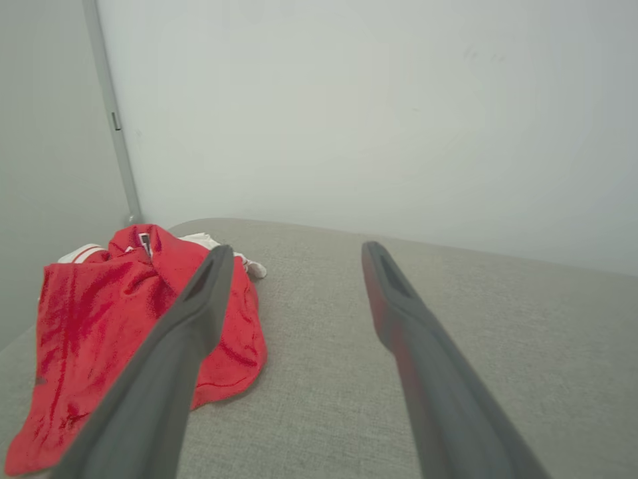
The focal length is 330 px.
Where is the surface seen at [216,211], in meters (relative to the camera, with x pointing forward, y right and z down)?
(0.719, -0.230, -0.064)

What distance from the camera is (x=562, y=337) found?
0.29 meters

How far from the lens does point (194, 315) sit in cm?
7.6

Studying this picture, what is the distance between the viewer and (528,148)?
1.726 ft

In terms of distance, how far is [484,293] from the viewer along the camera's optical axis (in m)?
0.35

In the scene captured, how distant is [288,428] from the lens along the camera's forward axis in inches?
8.45

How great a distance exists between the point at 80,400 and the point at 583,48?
715 mm

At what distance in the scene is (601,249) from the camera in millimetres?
572

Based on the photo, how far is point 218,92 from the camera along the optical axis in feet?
1.95

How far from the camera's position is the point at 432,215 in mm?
612

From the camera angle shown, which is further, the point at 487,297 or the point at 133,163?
the point at 133,163

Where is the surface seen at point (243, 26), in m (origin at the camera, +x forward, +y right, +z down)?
(0.533, -0.129, -0.365)

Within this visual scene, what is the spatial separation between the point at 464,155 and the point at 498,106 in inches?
3.52

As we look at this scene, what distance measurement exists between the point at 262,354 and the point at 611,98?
615 mm

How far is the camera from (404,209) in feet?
2.03

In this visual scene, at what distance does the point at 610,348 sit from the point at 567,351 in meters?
0.05

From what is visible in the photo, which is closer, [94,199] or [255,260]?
[255,260]

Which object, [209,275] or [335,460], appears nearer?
[209,275]

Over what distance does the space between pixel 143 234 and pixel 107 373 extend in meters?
0.13

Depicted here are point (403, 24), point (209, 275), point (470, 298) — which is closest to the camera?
point (209, 275)

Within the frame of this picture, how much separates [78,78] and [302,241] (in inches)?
20.53

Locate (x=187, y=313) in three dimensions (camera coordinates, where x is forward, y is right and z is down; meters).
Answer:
(0.076, -0.031, 0.017)

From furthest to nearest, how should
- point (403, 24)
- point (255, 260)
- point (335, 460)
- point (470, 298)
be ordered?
point (403, 24) → point (255, 260) → point (470, 298) → point (335, 460)
